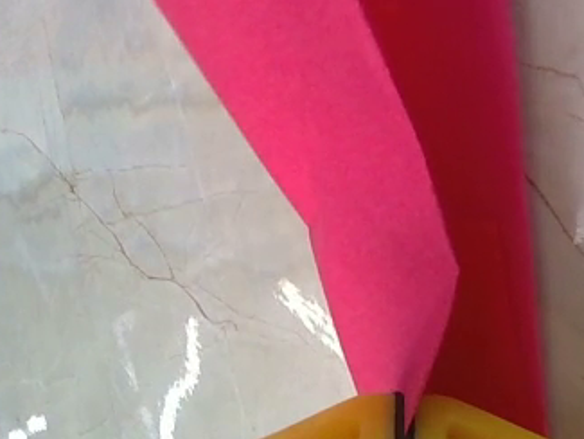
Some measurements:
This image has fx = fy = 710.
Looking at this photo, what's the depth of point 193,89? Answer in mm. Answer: 126 millimeters.
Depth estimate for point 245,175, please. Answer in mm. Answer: I'd say 120 millimeters.
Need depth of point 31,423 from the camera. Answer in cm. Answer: Looks like 22.4 centimeters.
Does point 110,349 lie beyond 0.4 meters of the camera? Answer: no
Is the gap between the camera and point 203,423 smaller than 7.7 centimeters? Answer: no
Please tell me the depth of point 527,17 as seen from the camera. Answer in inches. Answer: Close to 2.9 inches.
